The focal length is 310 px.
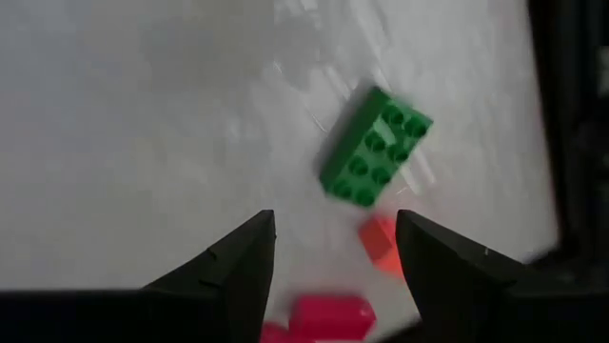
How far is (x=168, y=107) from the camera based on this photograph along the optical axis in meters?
0.153

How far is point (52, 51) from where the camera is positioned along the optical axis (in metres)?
0.132

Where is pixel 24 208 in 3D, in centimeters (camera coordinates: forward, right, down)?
(16.7, -15.3, 2.0)

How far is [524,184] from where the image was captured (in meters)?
0.227

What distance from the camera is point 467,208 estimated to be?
0.752 ft

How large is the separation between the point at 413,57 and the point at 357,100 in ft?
0.119

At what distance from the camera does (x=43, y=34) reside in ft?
0.421

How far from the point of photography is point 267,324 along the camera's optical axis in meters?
0.258

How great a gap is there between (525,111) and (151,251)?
25.5cm

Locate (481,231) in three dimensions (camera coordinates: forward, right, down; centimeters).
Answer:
(24.6, 14.4, 4.8)

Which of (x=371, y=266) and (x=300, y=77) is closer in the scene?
(x=300, y=77)

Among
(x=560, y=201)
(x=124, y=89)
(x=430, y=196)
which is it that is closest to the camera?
(x=124, y=89)

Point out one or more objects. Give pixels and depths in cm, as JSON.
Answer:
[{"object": "long green block", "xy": [374, 148], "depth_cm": 16.1}]

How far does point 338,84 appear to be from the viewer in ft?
0.533

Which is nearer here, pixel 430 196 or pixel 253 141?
pixel 253 141

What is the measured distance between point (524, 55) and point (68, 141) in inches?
9.82

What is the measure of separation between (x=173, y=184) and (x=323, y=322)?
0.155 metres

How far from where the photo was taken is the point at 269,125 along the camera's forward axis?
6.60 inches
